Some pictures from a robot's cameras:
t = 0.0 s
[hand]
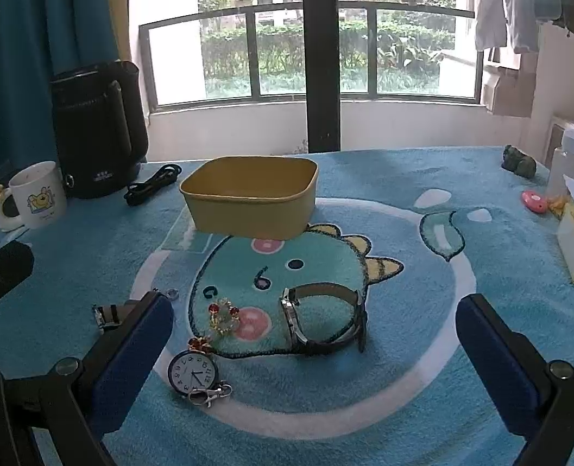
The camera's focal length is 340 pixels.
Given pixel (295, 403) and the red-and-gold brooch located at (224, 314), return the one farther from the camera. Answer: the red-and-gold brooch located at (224, 314)
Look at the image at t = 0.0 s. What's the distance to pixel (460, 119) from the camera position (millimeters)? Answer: I'd estimate 1804 millimeters.
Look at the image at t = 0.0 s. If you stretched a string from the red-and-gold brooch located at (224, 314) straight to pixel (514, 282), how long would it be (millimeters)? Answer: It comes to 272 millimeters.
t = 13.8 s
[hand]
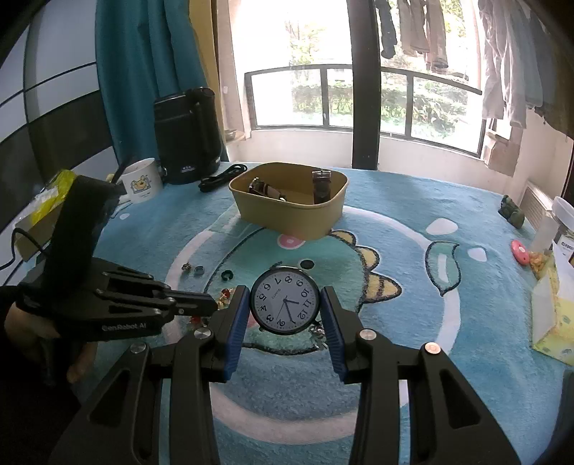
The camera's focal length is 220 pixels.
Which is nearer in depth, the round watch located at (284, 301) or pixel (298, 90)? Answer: I'd say the round watch located at (284, 301).
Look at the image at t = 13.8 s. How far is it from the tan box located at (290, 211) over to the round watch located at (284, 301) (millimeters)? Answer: Roughly 155 millimeters in a straight line.
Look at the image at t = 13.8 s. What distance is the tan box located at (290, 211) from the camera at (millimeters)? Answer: Maybe 257 millimeters.
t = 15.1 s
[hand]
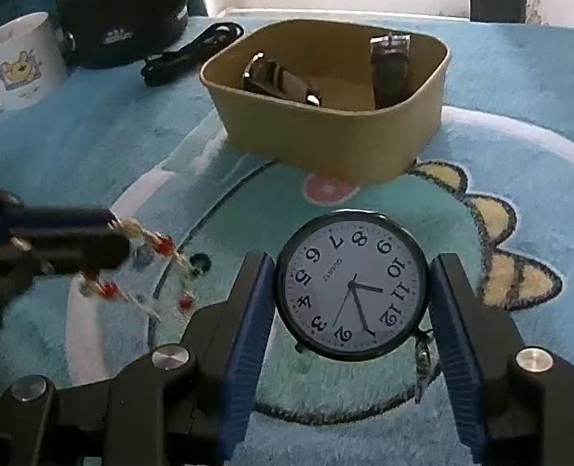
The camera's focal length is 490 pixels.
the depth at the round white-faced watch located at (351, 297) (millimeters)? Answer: 118 millimeters.
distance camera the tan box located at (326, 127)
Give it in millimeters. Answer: Maybe 265 millimeters.
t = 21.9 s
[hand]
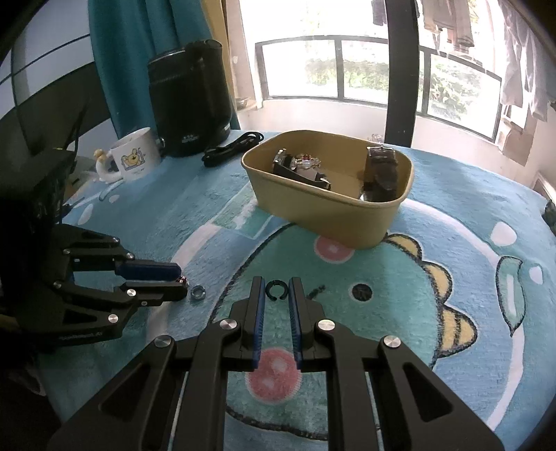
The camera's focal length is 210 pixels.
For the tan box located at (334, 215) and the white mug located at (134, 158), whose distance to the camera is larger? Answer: The white mug, it's more distant.
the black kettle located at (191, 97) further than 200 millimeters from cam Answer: Yes.
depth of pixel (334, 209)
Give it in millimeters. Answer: Roughly 157 millimeters.
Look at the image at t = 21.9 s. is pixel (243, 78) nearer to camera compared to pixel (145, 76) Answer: No.
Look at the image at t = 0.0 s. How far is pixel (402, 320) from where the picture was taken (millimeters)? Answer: About 259 millimeters.
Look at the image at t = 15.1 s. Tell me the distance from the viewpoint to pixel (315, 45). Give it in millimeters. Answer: Around 364 millimeters.
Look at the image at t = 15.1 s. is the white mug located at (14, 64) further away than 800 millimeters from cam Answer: No.
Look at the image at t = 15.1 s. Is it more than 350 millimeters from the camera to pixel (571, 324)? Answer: No.
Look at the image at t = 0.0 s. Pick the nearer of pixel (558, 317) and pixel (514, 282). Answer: The closer one is pixel (558, 317).
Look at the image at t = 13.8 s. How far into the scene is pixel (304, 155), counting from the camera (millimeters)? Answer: Roughly 1937 millimeters from the viewpoint.
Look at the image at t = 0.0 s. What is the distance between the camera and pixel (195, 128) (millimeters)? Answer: It's roughly 2041 millimeters from the lens.
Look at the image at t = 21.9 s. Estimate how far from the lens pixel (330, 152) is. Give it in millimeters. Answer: It's 244 millimeters away.
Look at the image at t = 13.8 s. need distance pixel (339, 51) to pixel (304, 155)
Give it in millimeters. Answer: The distance is about 1042 millimeters.
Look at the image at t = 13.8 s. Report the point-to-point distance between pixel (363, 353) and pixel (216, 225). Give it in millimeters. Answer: roughly 298 millimeters
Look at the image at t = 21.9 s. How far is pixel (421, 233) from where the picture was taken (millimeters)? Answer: About 173 millimeters from the camera.
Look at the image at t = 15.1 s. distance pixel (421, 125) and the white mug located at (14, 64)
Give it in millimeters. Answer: roughly 421 millimeters
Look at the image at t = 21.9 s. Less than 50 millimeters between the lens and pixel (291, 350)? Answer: No.
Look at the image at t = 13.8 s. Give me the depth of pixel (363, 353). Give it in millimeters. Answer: Around 69 millimeters.
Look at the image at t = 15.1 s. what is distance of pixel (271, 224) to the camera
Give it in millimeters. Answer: Roughly 280 millimeters from the viewpoint.
